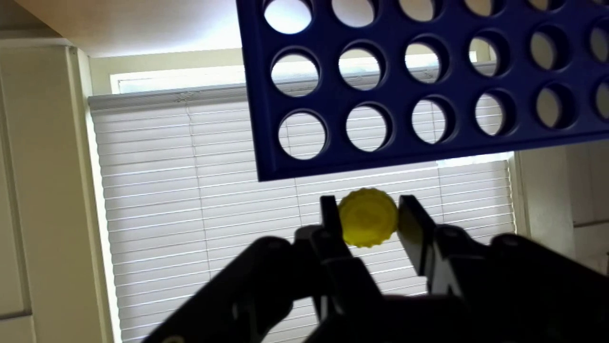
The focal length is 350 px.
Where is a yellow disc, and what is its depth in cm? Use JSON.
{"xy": [367, 207], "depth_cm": 16.9}
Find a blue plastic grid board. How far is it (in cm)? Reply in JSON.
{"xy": [565, 23], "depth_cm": 18.9}
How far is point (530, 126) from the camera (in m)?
0.19
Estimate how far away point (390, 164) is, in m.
0.18
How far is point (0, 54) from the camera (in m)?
0.61
